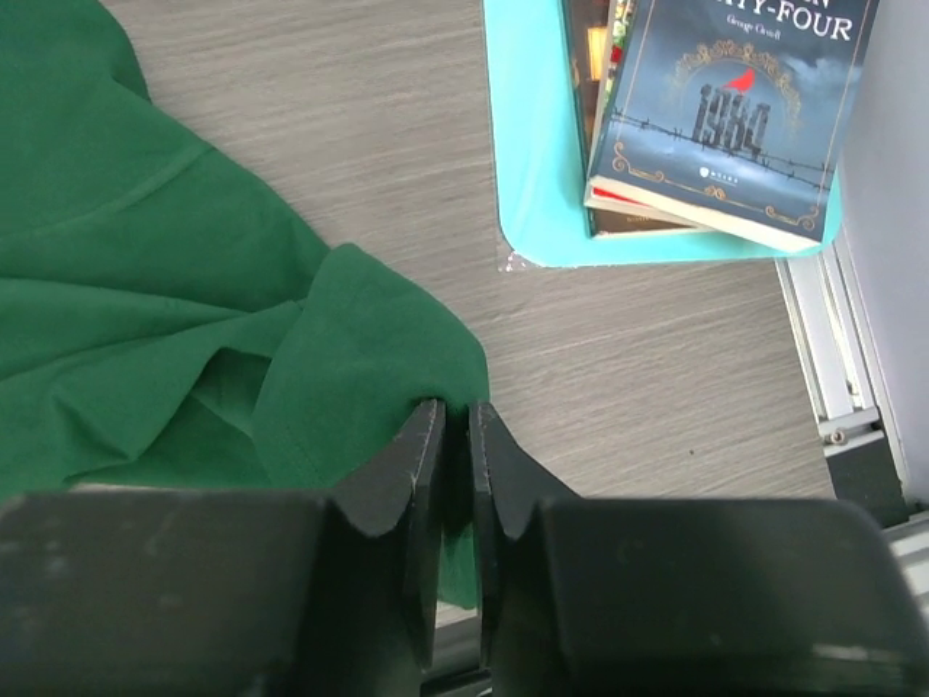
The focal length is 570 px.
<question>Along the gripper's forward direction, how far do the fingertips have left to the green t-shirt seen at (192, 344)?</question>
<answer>About 11.8 cm, forward only.</answer>
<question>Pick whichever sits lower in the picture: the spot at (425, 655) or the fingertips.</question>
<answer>In the picture, the spot at (425, 655) appears lower than the fingertips.</answer>
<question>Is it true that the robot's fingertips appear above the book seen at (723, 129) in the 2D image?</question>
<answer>No.</answer>
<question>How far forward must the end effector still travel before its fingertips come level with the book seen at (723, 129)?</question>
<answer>24.1 cm forward.</answer>
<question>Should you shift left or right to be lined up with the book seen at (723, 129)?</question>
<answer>It's right for the book seen at (723, 129).</answer>
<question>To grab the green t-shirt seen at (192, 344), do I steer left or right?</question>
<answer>I'd say left.</answer>
